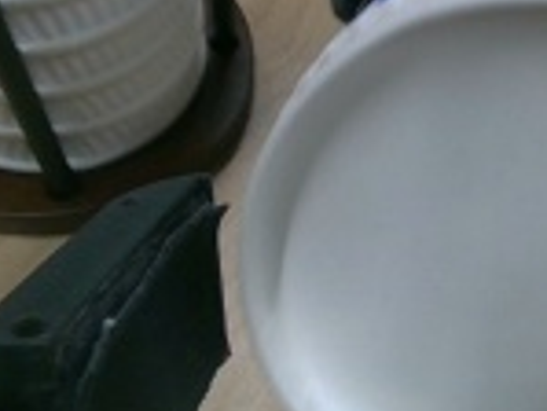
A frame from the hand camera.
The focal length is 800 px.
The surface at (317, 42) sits 262 mm from the camera.
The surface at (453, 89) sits 62 mm from the camera.
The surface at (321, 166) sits 69 mm from the camera.
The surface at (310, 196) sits 71 mm from the camera.
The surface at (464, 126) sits 63 mm from the camera.
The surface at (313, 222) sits 72 mm from the camera.
